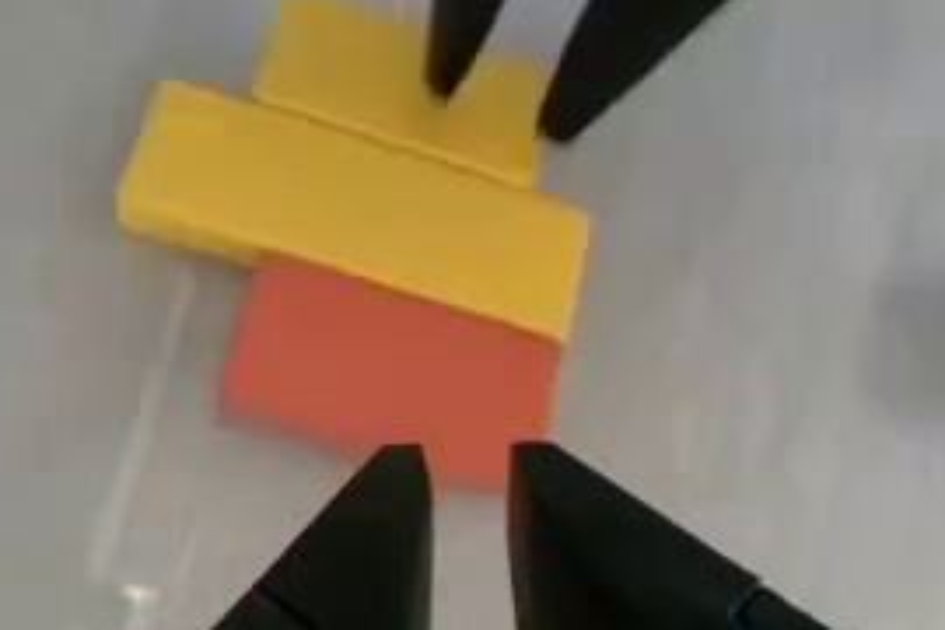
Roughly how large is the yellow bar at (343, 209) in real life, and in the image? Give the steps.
Physical size ≈ 8.6 cm
Edges: (138, 151), (579, 277)
Size in pixels = √((579 − 138)² + (277 − 151)²) = 459 px
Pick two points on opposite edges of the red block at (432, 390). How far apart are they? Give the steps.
Physical size ≈ 5.8 cm
Edges: (241, 331), (548, 426)
Size in pixels = √((548 − 241)² + (426 − 331)²) = 321 px
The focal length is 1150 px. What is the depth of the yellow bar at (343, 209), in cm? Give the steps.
Distance from the camera = focal length × physical size / size in pixels = 1150 × 8.6 / 459 = 21.5 cm
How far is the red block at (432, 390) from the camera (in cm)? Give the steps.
Distance from the camera = focal length × physical size / size in pixels = 1150 × 5.8 / 321 = 20.8 cm
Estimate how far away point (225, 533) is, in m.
0.205
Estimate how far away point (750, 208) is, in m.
0.250
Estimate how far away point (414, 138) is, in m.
0.223
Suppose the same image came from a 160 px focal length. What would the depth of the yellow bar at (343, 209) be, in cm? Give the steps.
Distance from the camera = focal length × physical size / size in pixels = 160 × 8.6 / 459 = 3.0 cm
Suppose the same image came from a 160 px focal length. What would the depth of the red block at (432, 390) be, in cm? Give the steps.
Distance from the camera = focal length × physical size / size in pixels = 160 × 5.8 / 321 = 2.9 cm
